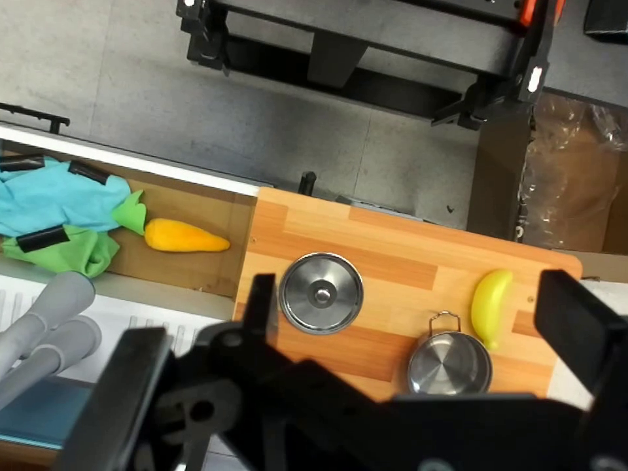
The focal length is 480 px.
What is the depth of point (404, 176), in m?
1.19
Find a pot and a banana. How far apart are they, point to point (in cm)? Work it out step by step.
Pot: at (451, 362), depth ≈ 60.6 cm
Banana: at (490, 307), depth ≈ 57.9 cm
Offset in the image plane ≈ 8.5 cm
Depth offset = 60.6 - 57.9 = 2.7 cm
Straight-line distance = √(offset in the image plane² + depth offset²) = √(8.5² + 2.7²) = 8.9 cm
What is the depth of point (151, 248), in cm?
65.5
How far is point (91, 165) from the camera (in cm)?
62.4
